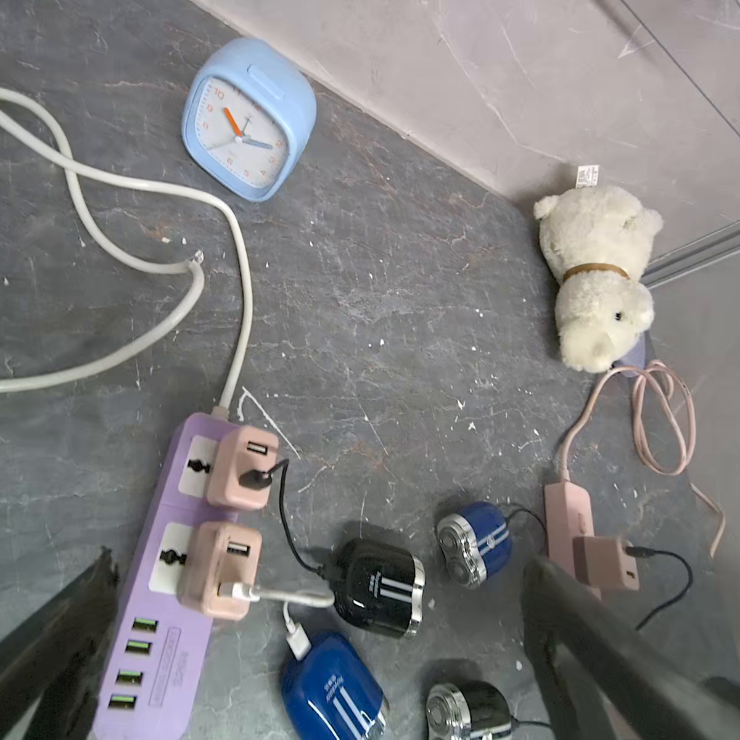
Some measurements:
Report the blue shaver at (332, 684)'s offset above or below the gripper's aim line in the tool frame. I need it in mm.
down 200
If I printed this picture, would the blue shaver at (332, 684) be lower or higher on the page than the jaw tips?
lower
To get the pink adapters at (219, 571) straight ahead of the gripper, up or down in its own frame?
down
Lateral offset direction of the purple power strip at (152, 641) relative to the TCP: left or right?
left
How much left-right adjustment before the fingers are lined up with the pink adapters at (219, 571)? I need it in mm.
left 49
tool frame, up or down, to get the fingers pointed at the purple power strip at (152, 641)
down
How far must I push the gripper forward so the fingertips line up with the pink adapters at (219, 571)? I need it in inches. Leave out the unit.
2.9
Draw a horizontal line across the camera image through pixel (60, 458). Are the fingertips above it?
no
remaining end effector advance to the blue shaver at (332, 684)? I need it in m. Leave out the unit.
0.080
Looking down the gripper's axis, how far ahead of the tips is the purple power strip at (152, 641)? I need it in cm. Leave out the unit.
6.8
